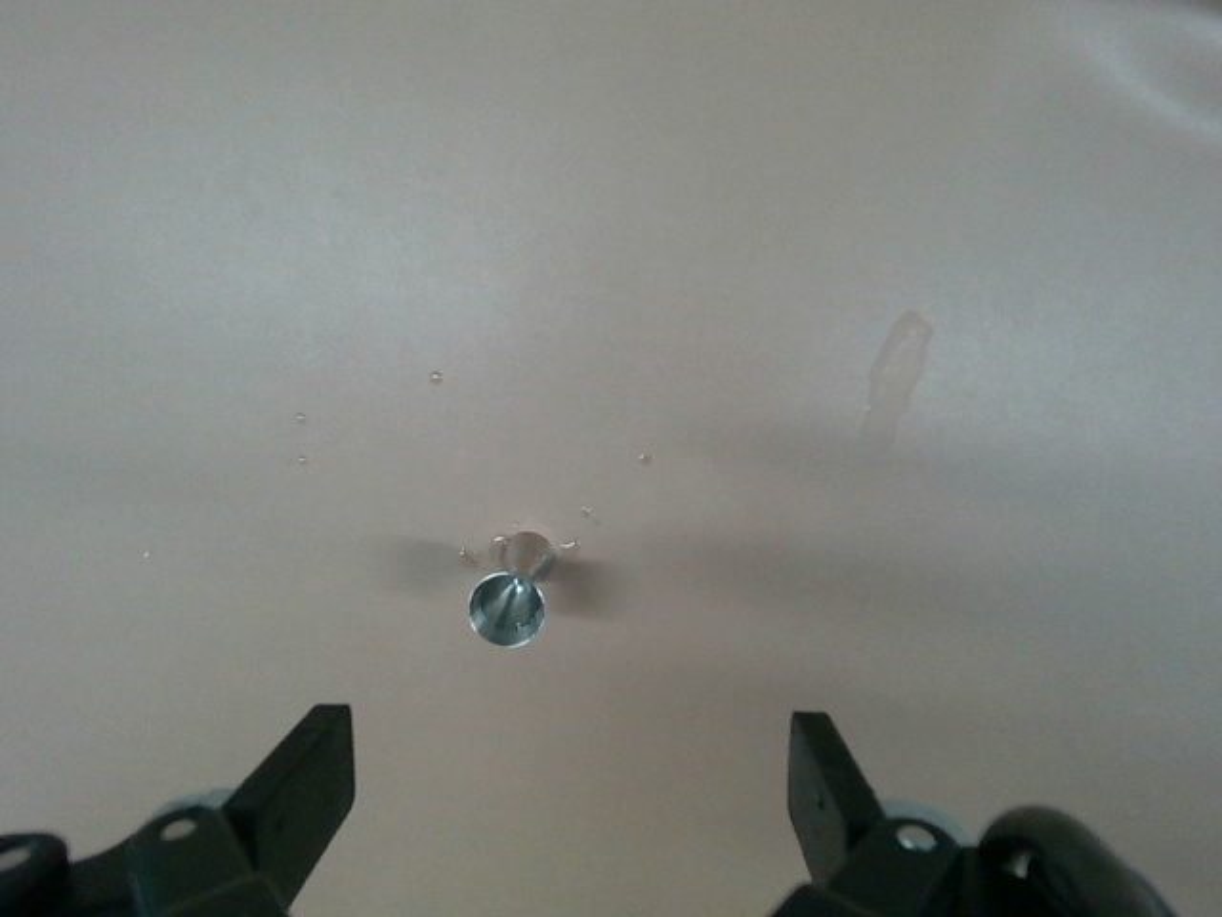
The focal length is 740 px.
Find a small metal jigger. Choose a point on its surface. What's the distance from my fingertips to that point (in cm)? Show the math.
Where the fingertips would meet: pixel (570, 746), depth ≈ 16.4 cm
Small metal jigger: pixel (506, 600), depth ≈ 46.1 cm
Ahead = object depth - fingertip depth = 46.1 - 16.4 = 29.7 cm
Right of the fingertips ≈ -5.8 cm
Down from the fingertips ≈ 2.1 cm
Distance = √(ahead² + right² + down²) = √(29.7² + (-5.8)² + 2.1²) = 30.3 cm
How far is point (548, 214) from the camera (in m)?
0.532
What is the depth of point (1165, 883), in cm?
62.5
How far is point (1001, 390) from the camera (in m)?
0.560
